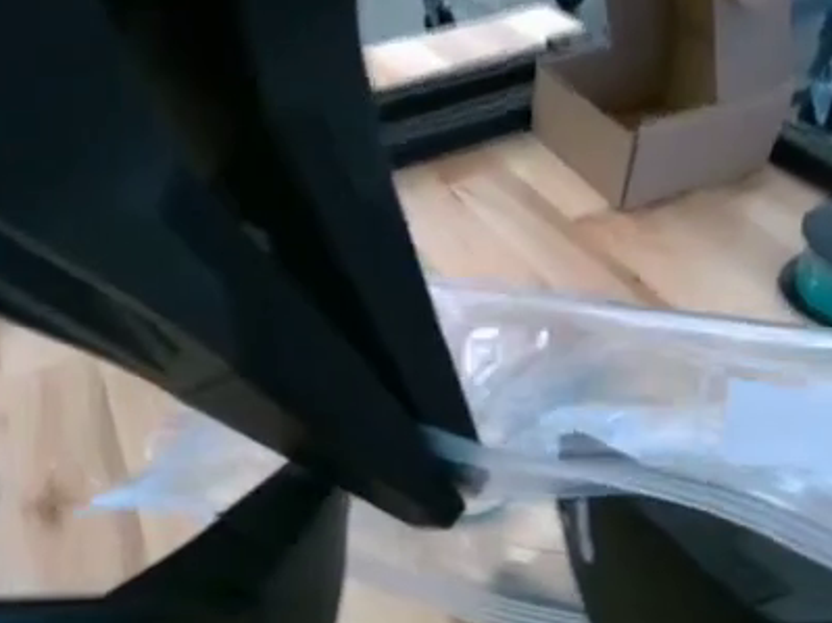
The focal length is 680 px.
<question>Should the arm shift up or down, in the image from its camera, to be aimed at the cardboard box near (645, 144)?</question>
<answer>Up</answer>
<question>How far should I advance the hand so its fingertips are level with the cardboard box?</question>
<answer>0.284 m</answer>
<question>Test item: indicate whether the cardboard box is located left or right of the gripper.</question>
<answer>Right</answer>
